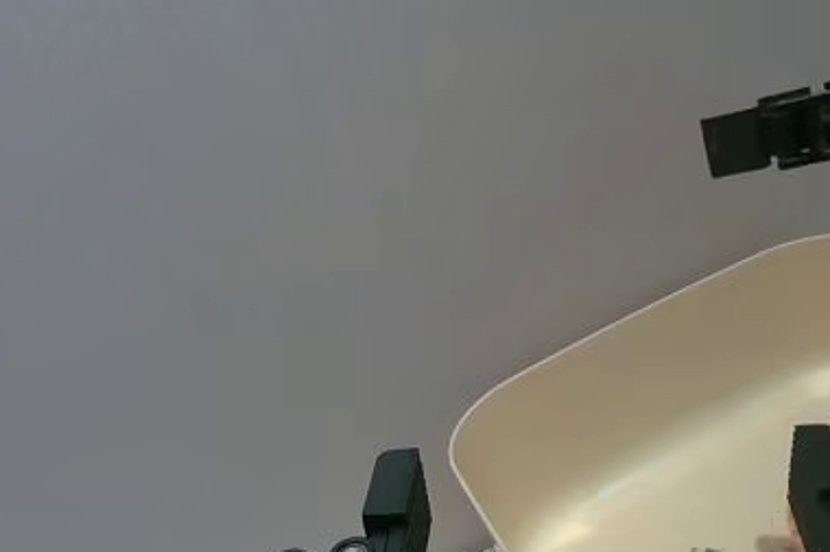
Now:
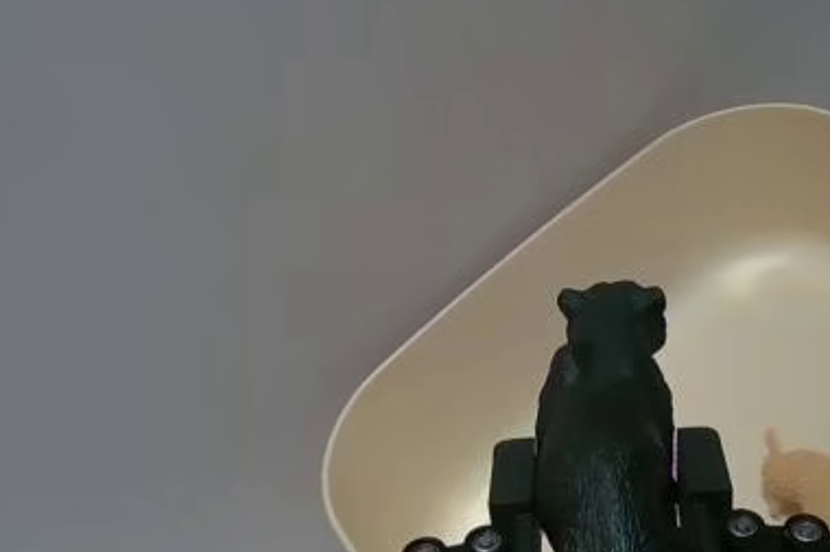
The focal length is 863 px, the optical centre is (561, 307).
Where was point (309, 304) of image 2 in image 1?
[466, 326]
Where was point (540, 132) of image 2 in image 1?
[661, 233]
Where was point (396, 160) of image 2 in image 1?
[547, 229]
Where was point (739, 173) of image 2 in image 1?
[828, 292]
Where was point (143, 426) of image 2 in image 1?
[330, 388]
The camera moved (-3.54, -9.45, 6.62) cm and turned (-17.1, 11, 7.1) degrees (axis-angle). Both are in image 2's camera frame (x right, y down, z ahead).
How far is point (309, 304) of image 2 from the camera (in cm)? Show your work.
Same point in image 1: (466, 326)
Lens distortion: small
With the camera's turn undone = (466, 326) rotated by (17.1, -11, -7.1) degrees = (271, 81)
Disparity in y = 81 - 304 = -223 px
Pixels from centre = 81 - 307 = -226 px
Depth = (focal length * move down - pixels from centre * move ahead) / disparity = (863 * (-9.45) - (-226) * 6.62) / (-223) = (-8155.35 - (-1496.12)) / (-223) = -6659.23 / (-223) = 29.9 cm
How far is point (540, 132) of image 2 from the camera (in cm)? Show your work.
Same point in image 1: (661, 233)
Lens distortion: small
With the camera's turn undone = (661, 233) rotated by (17.1, -11, -7.1) degrees = (468, -44)
Disparity in y = -44 - 132 = -176 px
Pixels from centre = -44 - 307 = -351 px
Depth = (focal length * move down - pixels from centre * move ahead) / disparity = (863 * (-9.45) - (-351) * 6.62) / (-176) = (-8155.35 - (-2323.62)) / (-176) = -5831.73 / (-176) = 33.1 cm
